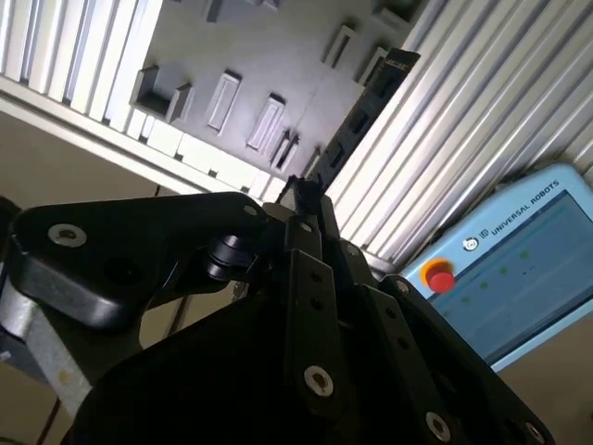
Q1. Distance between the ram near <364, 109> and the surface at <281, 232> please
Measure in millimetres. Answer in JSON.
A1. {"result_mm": 66}

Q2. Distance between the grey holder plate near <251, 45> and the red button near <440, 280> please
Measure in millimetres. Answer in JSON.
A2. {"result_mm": 306}

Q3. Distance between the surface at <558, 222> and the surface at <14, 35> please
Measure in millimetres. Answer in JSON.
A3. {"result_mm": 576}

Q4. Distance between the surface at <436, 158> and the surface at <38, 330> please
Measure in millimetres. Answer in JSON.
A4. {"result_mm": 393}

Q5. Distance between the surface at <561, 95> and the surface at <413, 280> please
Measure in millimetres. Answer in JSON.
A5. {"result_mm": 239}

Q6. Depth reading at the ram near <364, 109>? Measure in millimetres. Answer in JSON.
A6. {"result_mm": 147}

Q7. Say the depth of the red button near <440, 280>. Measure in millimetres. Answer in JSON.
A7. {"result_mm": 396}

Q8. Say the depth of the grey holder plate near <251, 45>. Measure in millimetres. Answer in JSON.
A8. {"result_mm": 336}

